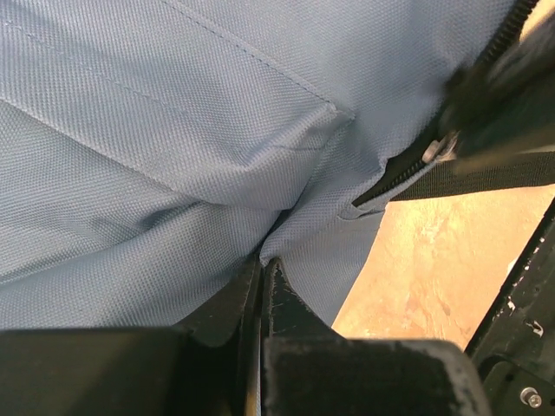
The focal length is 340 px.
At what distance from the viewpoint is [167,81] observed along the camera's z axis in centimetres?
12.3

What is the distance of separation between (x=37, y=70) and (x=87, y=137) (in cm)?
2.6

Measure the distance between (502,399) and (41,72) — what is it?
1.088 feet

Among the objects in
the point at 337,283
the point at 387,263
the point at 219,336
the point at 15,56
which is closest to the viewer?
the point at 219,336

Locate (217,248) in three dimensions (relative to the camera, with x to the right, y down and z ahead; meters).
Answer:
(-0.026, 0.015, 0.135)

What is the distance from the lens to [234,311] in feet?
0.287

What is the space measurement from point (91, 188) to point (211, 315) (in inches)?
2.86

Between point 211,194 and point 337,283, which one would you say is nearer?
point 211,194

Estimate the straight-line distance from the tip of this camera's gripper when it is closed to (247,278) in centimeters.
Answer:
3.4

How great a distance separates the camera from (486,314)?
25.2 cm

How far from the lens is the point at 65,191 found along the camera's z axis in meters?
0.122

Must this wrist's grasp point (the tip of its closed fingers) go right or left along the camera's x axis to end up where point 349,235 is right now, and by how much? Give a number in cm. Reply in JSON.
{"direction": "right", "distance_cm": 4.0}

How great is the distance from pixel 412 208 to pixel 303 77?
0.146 m

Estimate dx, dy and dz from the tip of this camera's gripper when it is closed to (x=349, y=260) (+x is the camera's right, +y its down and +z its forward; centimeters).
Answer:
(4.1, 0.1, 2.2)

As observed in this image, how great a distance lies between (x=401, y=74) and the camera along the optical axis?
12.7cm

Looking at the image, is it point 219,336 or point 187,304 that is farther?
point 187,304

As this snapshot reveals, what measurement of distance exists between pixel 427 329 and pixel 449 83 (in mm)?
193

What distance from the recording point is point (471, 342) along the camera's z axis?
25.3 cm

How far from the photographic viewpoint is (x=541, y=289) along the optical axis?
0.818ft

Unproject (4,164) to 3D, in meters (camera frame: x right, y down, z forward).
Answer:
(-0.101, -0.017, 0.121)

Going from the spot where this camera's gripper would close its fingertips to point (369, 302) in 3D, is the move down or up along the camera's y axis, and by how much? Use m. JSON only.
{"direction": "down", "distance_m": 0.043}

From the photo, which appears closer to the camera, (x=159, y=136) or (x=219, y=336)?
(x=219, y=336)

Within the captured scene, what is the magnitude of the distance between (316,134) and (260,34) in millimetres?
45

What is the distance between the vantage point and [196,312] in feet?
0.288

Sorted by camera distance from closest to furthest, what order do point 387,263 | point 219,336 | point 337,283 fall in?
1. point 219,336
2. point 337,283
3. point 387,263

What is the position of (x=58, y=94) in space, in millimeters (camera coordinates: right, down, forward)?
(-75, -38, 111)

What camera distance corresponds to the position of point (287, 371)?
0.031m
